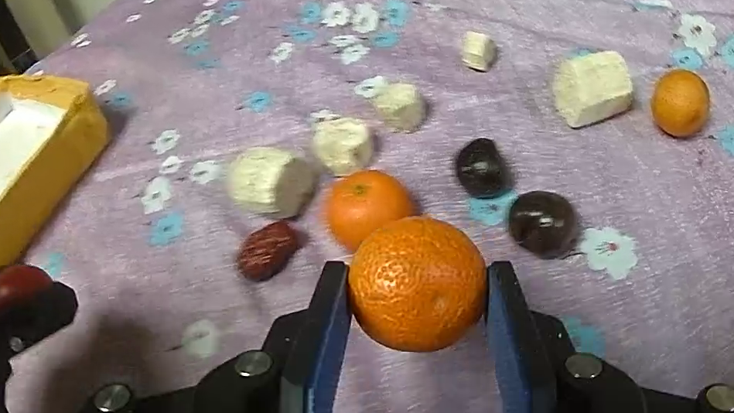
Query: Is it the pale chunky block @ 592,90 or the middle-sized orange @ 368,208 that's farther from the camera?
Result: the pale chunky block
Query: I'm about to grab the wrinkled red date @ 267,250. How wide is it?
Result: 2.0 cm
Query: From the camera, how far is the small orange @ 680,104?
Result: 18.4 cm
